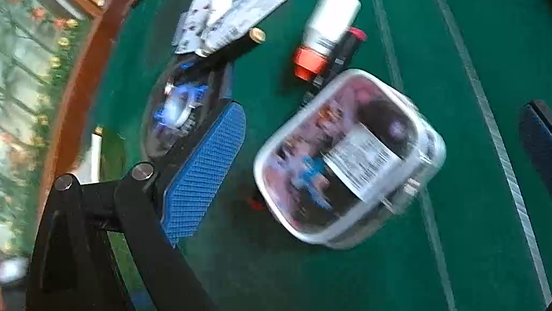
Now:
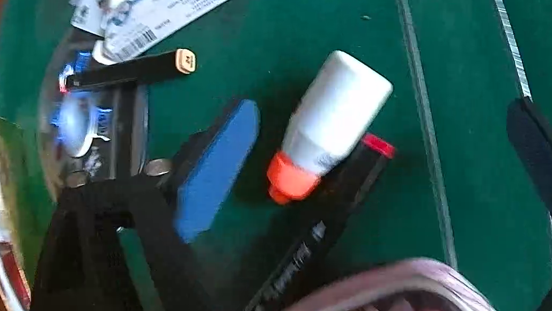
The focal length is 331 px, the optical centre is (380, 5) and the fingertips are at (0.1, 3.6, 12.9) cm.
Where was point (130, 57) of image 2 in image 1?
[222, 46]
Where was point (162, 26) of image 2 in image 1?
[243, 24]
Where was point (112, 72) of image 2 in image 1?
[209, 59]
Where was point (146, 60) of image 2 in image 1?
[233, 43]
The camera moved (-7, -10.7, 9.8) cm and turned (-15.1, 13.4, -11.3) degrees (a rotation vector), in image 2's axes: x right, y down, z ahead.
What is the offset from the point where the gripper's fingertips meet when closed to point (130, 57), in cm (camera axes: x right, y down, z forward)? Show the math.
Match in image 1: (222, 46)
Lens distortion: too large to triangulate
Depth ≈ 16.6 cm
Right of the camera ≈ -16.2 cm
Down from the camera ≈ 3.3 cm
From the fingertips = (right, down, depth) − fingertips = (-16.2, 3.3, 16.6) − (0.1, 3.6, 12.9) = (-16.3, -0.3, 3.7) cm
Between the fingers? no
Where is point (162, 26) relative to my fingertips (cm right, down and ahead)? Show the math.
Match in image 1: (243, 24)
Lens distortion: significant, but it mostly cancels in the depth
Corrected for the turn = (243, 24) rotated by (15.1, -13.4, 11.3) degrees = (142, -109)
Disparity in y = -109 − 26 = -135 px
Pixels from centre = -109 − 5 = -114 px
Depth = (focal length × move down − pixels from centre × move ahead) ÷ disparity = (331 × (-10.7) − (-114) × 9.8) ÷ (-135) = (-3541.7 − (-1117.2)) ÷ (-135) = -2424.5 ÷ (-135) = 18.0 cm
Right of the camera ≈ -14.2 cm
Down from the camera ≈ 1.3 cm
From the fingertips = (right, down, depth) − fingertips = (-14.2, 1.3, 18.0) − (0.1, 3.6, 12.9) = (-14.3, -2.3, 5.1) cm
Between the fingers? no
